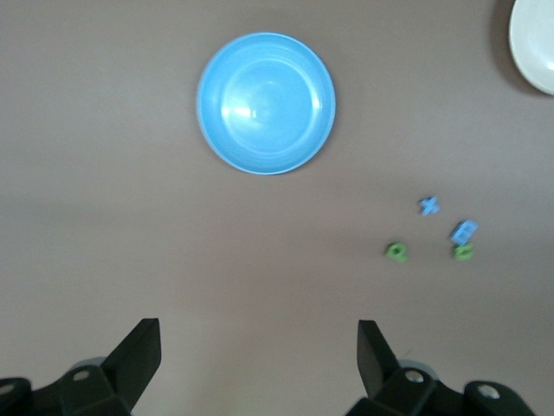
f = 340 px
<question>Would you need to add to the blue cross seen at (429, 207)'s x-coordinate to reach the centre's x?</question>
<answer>no</answer>
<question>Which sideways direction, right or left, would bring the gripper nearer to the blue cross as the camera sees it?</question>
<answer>right</answer>
